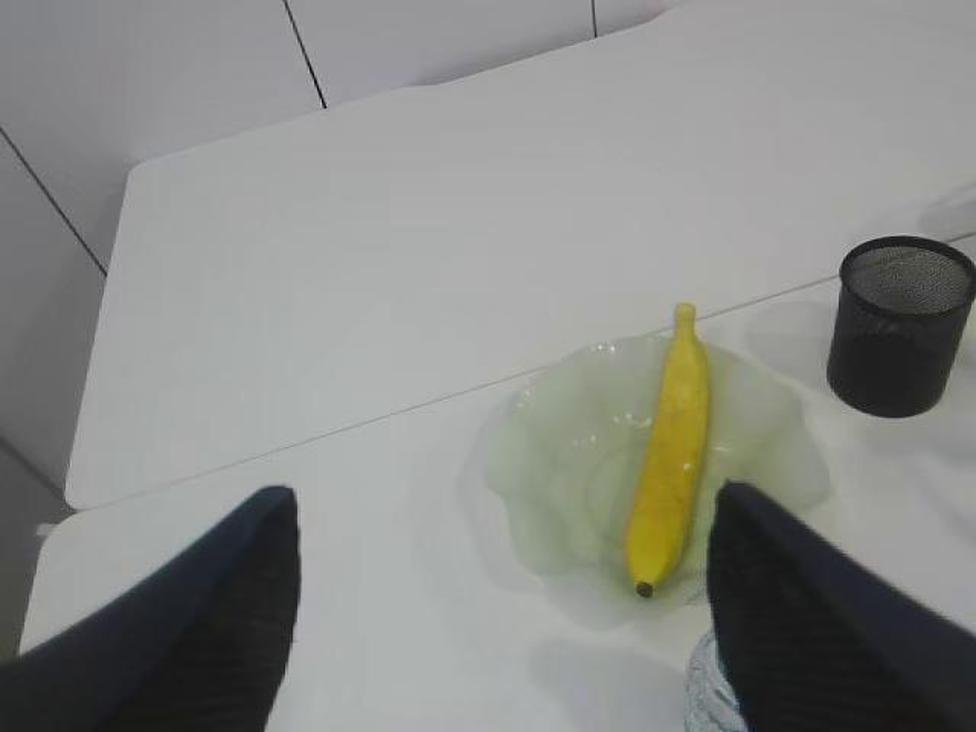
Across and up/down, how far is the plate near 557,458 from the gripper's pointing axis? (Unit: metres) 0.046 m to the right, then 0.211 m down
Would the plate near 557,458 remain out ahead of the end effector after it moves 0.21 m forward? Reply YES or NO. YES
